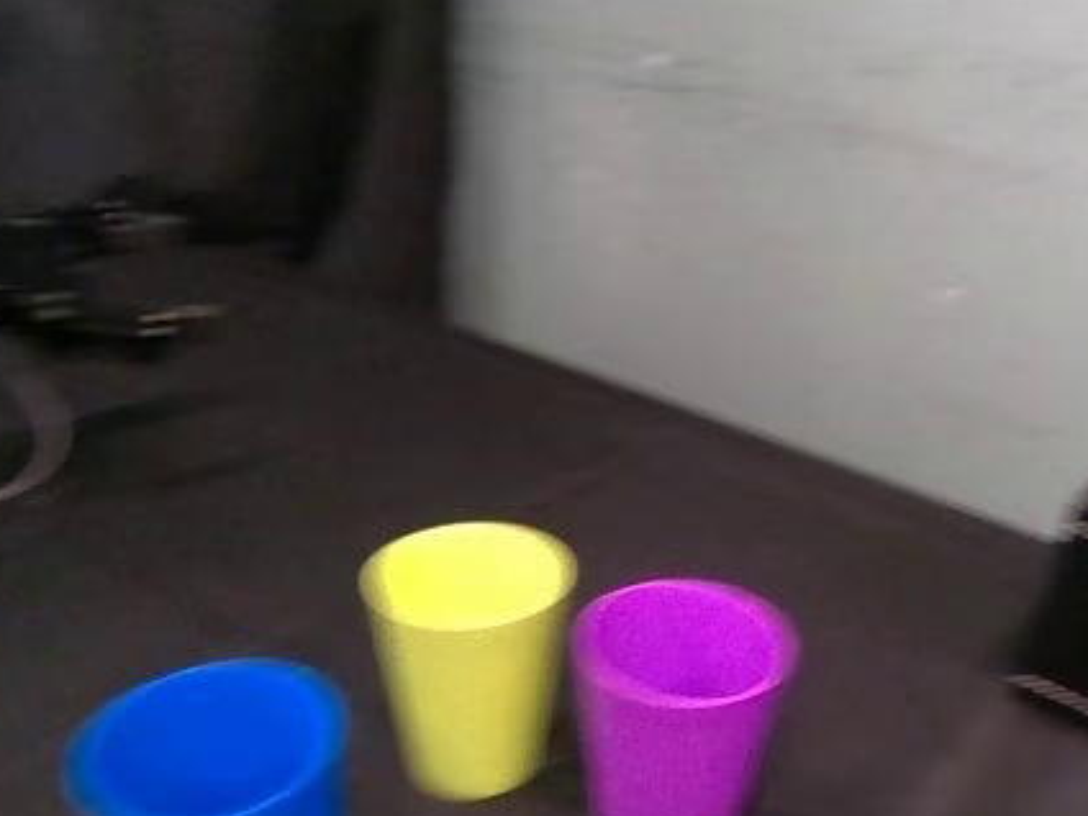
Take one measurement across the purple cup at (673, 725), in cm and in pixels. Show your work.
Physical span ≈ 6.0 cm
Opposite edges: (575, 692), (762, 755)
Span in pixels = √((762 - 575)² + (755 - 692)²) = 197 px
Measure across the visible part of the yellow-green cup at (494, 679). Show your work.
Physical span ≈ 9.5 cm
Opposite edges: (455, 524), (520, 783)
Span in pixels = √((520 - 455)² + (783 - 524)²) = 267 px
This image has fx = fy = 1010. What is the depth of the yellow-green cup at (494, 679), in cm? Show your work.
Distance = focal length · physical span / span in pixels = 1010 · 9.5 / 267 = 35.9 cm
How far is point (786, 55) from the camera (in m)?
0.82
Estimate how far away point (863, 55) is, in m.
0.78
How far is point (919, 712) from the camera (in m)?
0.42
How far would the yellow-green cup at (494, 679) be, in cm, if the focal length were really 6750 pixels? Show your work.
Distance = focal length · physical span / span in pixels = 6750 · 9.5 / 267 = 240.2 cm
